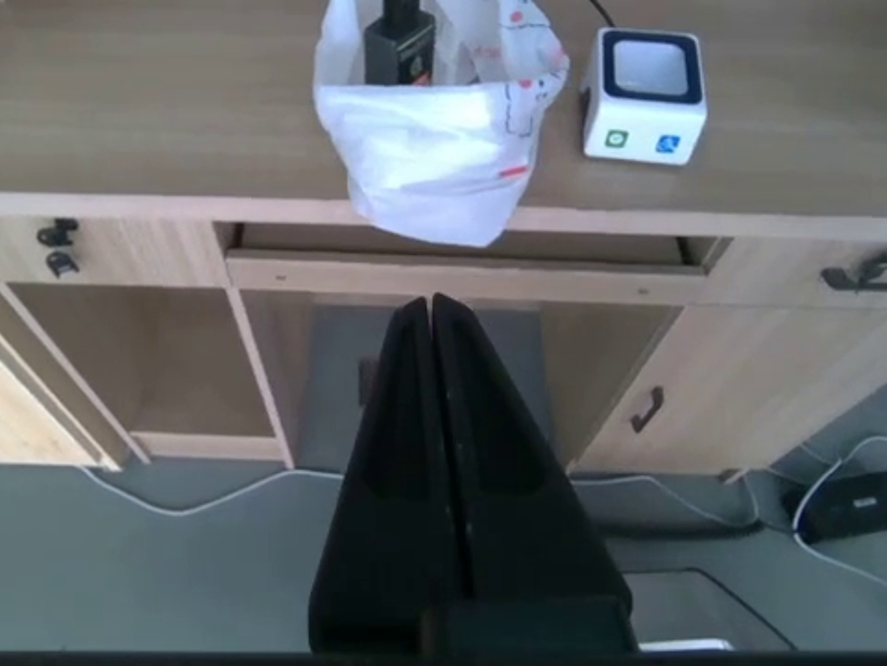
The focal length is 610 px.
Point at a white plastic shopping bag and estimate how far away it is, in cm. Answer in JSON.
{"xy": [437, 145], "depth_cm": 46.8}
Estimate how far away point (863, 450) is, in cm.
117.7
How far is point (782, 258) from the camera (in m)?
0.592
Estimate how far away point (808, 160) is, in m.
0.570
